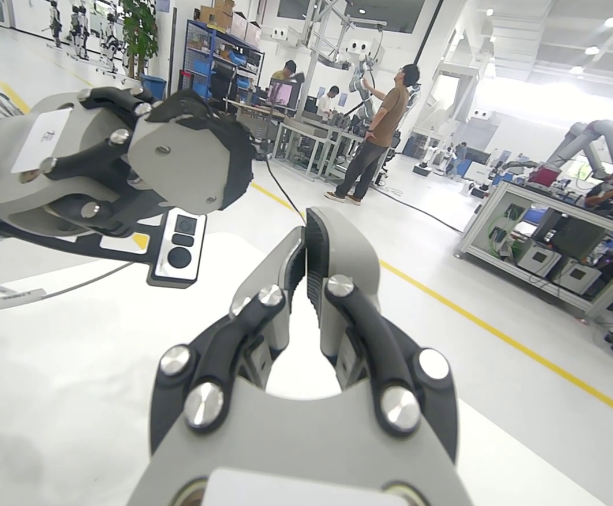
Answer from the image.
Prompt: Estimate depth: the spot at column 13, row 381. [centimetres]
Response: 29

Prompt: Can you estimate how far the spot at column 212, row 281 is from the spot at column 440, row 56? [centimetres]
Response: 662

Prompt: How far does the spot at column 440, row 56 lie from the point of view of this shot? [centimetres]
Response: 484

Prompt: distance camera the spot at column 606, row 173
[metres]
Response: 2.48

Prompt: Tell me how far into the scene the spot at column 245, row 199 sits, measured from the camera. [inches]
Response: 102

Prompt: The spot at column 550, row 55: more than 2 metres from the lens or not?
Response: yes

